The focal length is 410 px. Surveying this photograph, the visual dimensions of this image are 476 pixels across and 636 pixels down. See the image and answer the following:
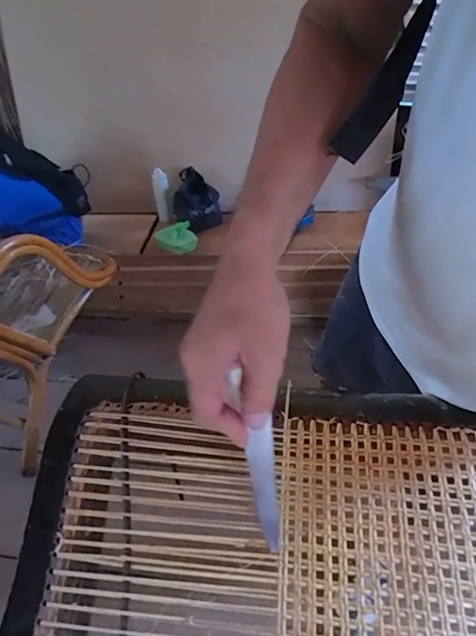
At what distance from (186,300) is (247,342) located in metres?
1.508

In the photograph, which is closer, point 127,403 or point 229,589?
point 229,589

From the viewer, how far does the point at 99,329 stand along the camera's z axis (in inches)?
68.20

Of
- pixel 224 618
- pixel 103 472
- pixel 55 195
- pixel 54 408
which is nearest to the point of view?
pixel 224 618

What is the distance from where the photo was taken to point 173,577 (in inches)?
13.87

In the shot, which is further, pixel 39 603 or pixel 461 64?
pixel 39 603

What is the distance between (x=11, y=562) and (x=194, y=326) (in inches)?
44.88

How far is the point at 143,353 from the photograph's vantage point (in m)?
1.790

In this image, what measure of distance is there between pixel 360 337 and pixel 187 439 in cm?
38.8

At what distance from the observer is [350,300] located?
679 mm

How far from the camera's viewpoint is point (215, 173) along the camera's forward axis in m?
1.728

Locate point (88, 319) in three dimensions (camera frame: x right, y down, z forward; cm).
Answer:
(-63.1, 0.6, 171.7)

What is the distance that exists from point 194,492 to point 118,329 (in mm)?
1454

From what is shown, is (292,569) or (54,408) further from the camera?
(54,408)

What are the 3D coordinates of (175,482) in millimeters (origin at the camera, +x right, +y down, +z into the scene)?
(-59, 154, 383)

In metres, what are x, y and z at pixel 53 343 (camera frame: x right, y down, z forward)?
(-0.544, 0.075, 1.201)

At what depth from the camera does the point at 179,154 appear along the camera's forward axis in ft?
5.218

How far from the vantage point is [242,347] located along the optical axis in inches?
11.14

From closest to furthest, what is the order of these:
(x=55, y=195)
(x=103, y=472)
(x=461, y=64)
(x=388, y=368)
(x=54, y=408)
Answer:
(x=461, y=64), (x=103, y=472), (x=388, y=368), (x=54, y=408), (x=55, y=195)

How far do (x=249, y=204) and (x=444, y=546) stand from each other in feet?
1.060

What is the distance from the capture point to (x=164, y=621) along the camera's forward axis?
13.31 inches

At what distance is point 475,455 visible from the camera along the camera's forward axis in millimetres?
374

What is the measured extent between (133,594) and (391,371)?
45.0 centimetres
